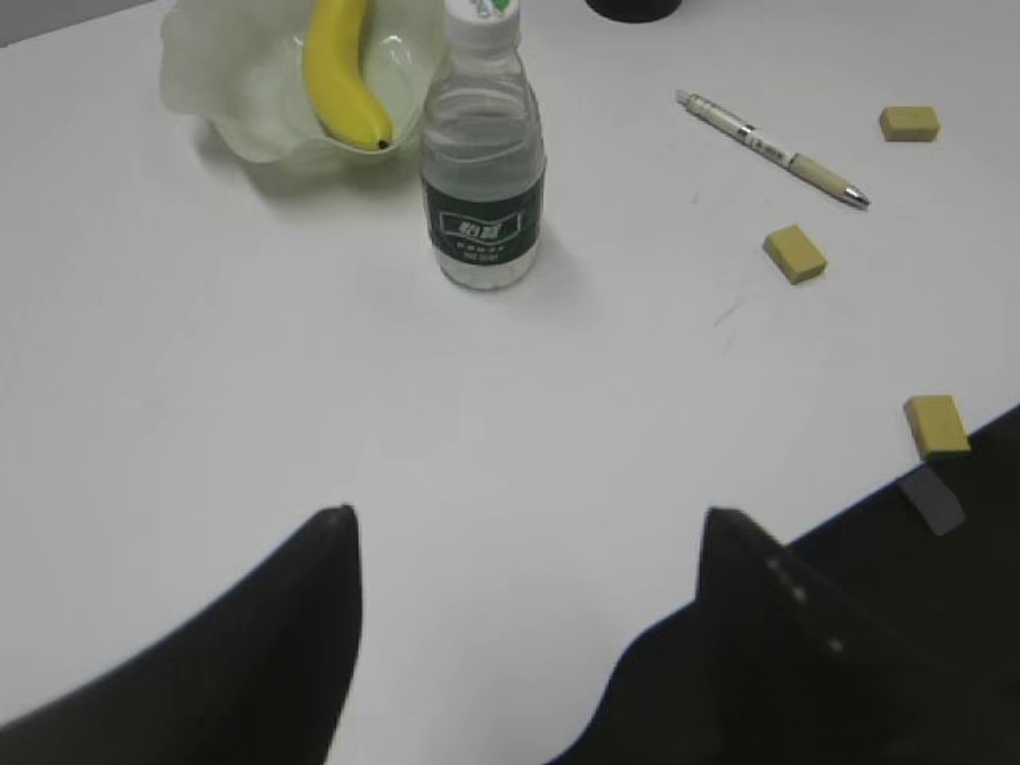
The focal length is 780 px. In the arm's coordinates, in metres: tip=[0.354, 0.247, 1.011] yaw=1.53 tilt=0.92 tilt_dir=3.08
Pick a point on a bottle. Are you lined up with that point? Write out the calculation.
Bottle: at (483, 150)
Going straight down, the gripper lands at: (501, 737)
Offset right in the image: about -0.013 m
Offset up in the image: about 0.234 m
Image right, in the arm's axes = (cos(yaw), sin(yaw)) = (cos(1.53), sin(1.53)) = (0.041, 0.999)
Image up, in the arm's axes = (-sin(yaw), cos(yaw)) = (-0.999, 0.041)
Move = offset right * image right + offset up * image up = -0.013 * (0.041, 0.999) + 0.234 * (-0.999, 0.041) = (-0.234, -0.003) m
Goal = tip + move = (0.354, 0.247) + (-0.234, -0.003) = (0.120, 0.244) m
Distance to move = sqrt((-0.234)^2 + (-0.003)^2) = 0.234 m
Lined up (within 0.02 m)? 0.234 >= 0.02, so no
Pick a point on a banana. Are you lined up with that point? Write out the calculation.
Banana: at (345, 104)
Going straight down, the gripper lands at: (501, 737)
Offset right in the image: about -0.097 m
Offset up in the image: about 0.335 m
Image right, in the arm's axes = (cos(yaw), sin(yaw)) = (cos(1.53), sin(1.53)) = (0.041, 0.999)
Image up, in the arm's axes = (-sin(yaw), cos(yaw)) = (-0.999, 0.041)
Move = offset right * image right + offset up * image up = -0.097 * (0.041, 0.999) + 0.335 * (-0.999, 0.041) = (-0.339, -0.083) m
Goal = tip + move = (0.354, 0.247) + (-0.339, -0.083) = (0.015, 0.164) m
Distance to move = sqrt((-0.339)^2 + (-0.083)^2) = 0.349 m
Lined up (within 0.02 m)? 0.349 >= 0.02, so no
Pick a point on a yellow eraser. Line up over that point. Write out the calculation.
Yellow eraser: at (933, 415)
Going straight down, the gripper lands at: (501, 737)
Offset right in the image: about 0.218 m
Offset up in the image: about 0.149 m
Image right, in the arm's axes = (cos(yaw), sin(yaw)) = (cos(1.53), sin(1.53)) = (0.041, 0.999)
Image up, in the arm's axes = (-sin(yaw), cos(yaw)) = (-0.999, 0.041)
Move = offset right * image right + offset up * image up = 0.218 * (0.041, 0.999) + 0.149 * (-0.999, 0.041) = (-0.140, 0.224) m
Goal = tip + move = (0.354, 0.247) + (-0.140, 0.224) = (0.214, 0.471) m
Distance to move = sqrt((-0.140)^2 + 0.224^2) = 0.264 m
Lined up before moving (within 0.02 m)? 0.264 >= 0.02, so no
